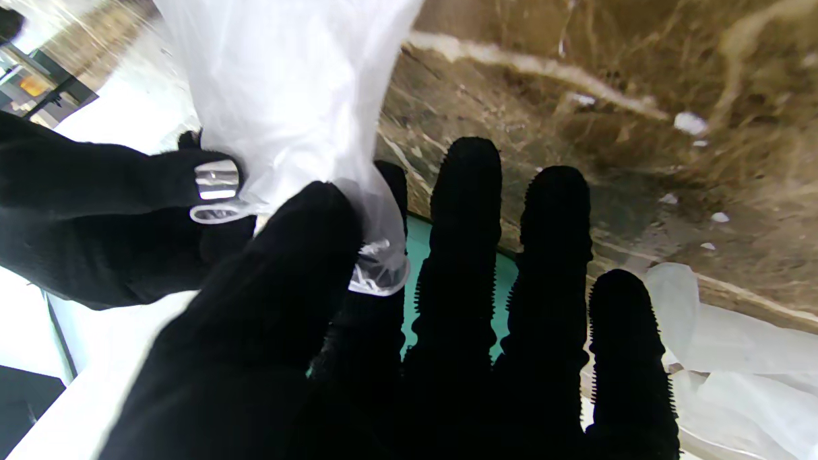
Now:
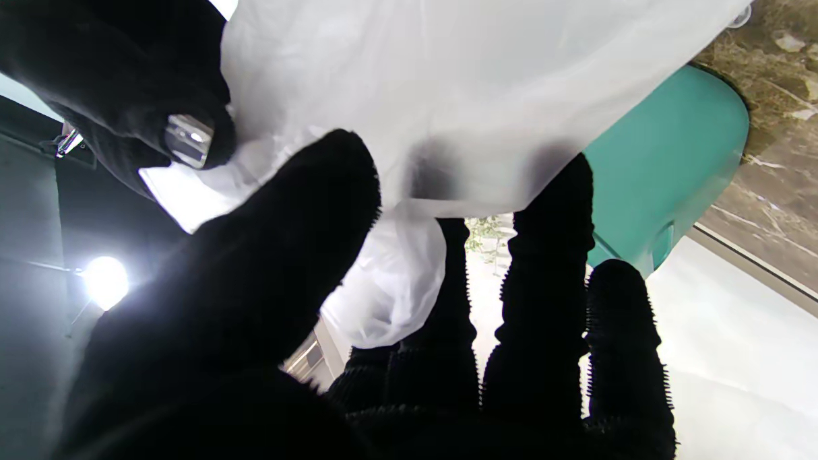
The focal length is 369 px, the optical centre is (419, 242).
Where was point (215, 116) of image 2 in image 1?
moved
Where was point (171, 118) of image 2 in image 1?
moved
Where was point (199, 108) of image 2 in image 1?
moved
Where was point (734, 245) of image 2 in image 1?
hidden
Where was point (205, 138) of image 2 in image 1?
moved
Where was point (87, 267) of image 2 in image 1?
out of view
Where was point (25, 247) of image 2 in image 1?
out of view
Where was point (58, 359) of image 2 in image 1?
out of view
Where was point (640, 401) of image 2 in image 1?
on the gripper
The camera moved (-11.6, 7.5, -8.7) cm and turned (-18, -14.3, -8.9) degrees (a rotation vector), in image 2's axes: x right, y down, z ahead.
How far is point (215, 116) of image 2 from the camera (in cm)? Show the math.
Match in image 1: it moved, so can't triangulate
Estimated depth: about 9.7 cm
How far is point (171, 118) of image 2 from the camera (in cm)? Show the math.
Match in image 1: it moved, so can't triangulate
Estimated depth: about 9.3 cm
